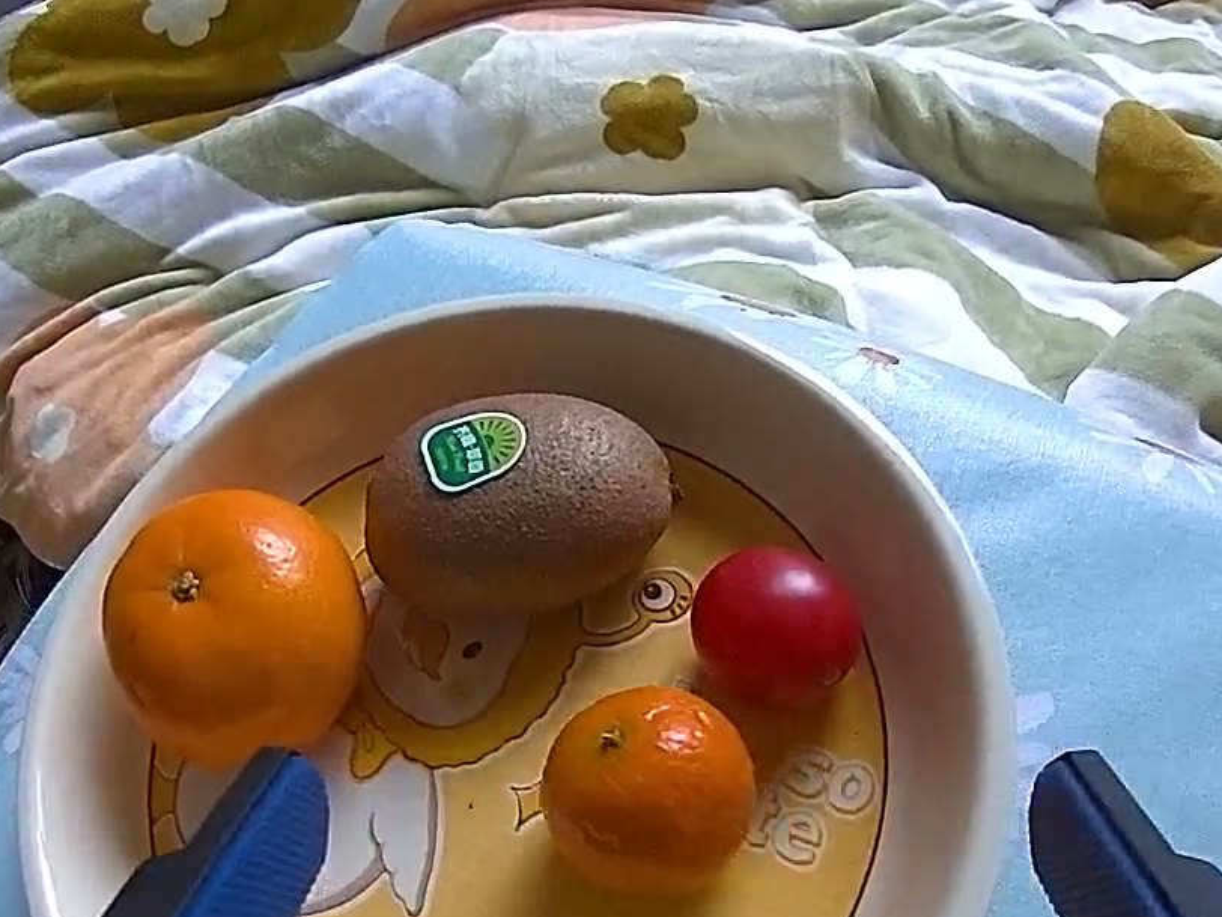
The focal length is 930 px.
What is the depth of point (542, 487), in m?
0.178
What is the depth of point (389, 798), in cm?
18.0
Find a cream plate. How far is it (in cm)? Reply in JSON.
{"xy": [953, 687], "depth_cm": 15.8}
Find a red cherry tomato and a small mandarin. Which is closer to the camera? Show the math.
Red cherry tomato: at (774, 625), depth ≈ 16.8 cm
Small mandarin: at (647, 785), depth ≈ 14.5 cm
Comparison: 14.5 < 16.8
Closer to the camera: small mandarin
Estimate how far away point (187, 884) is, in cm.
8.0
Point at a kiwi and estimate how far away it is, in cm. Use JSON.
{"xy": [516, 503], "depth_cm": 17.6}
